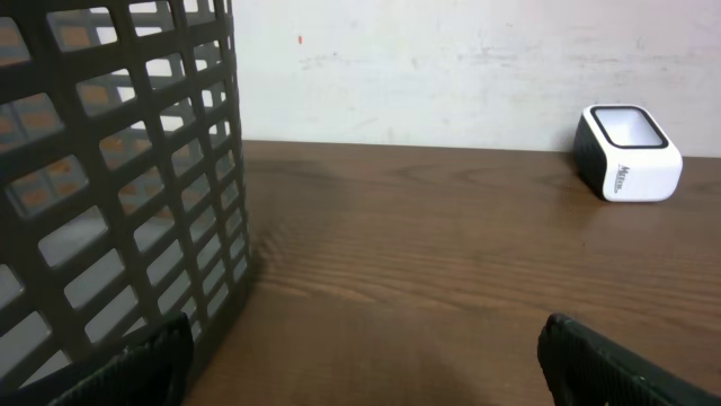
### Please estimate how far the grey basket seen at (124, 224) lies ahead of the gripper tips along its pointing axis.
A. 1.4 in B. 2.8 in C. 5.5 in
B

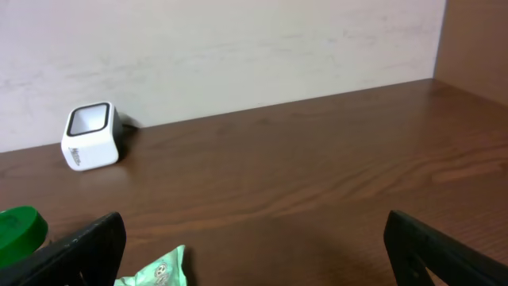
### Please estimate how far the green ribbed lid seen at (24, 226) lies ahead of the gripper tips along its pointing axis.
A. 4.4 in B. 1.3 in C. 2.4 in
A

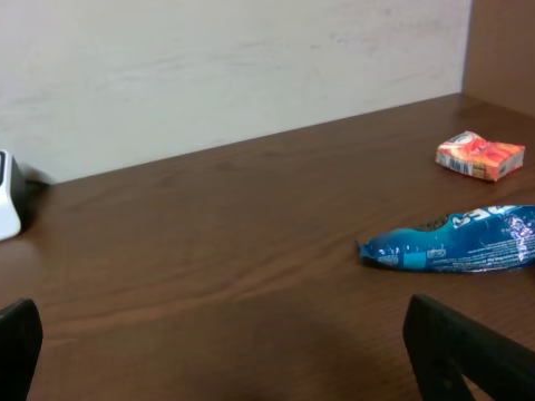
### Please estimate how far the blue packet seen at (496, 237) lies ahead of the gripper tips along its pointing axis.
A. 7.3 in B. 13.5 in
A

